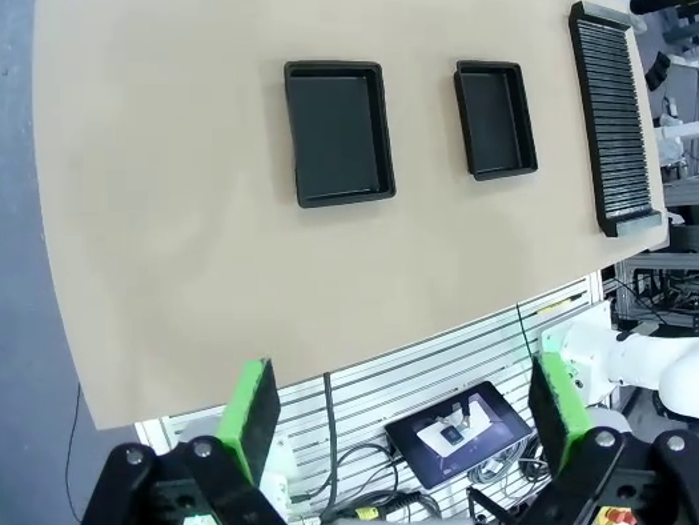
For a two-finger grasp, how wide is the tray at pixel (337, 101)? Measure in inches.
Roughly 5.3 inches

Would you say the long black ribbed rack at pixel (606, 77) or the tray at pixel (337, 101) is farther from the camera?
The long black ribbed rack

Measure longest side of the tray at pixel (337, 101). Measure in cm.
Roughly 19.1 centimeters

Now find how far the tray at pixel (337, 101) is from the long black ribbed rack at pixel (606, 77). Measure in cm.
Roughly 59.8 centimeters

